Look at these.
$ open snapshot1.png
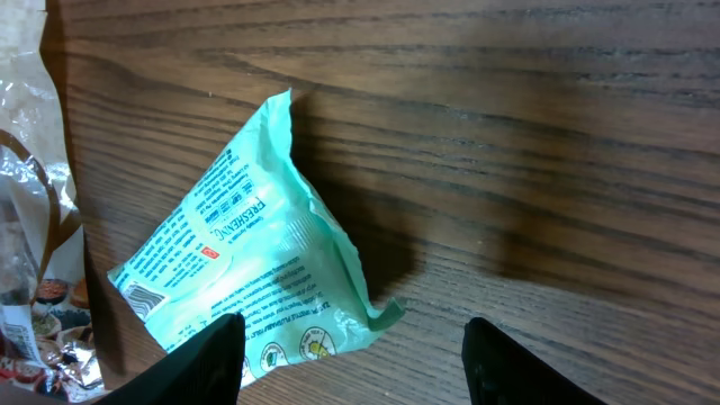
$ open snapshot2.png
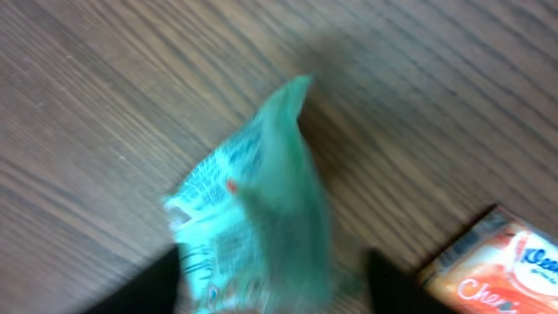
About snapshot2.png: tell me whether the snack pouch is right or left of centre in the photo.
right
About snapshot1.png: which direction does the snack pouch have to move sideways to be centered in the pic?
right
